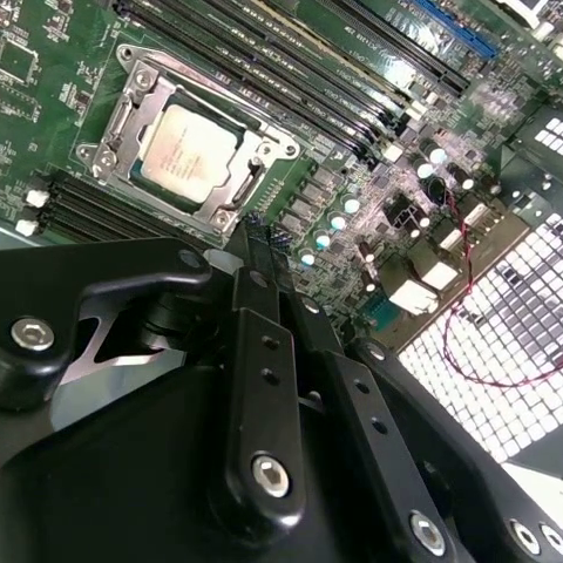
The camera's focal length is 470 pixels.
1. I'm about to grab the cpu. How wide is it (mm)? Answer in a sentence.
I'd estimate 44 mm.
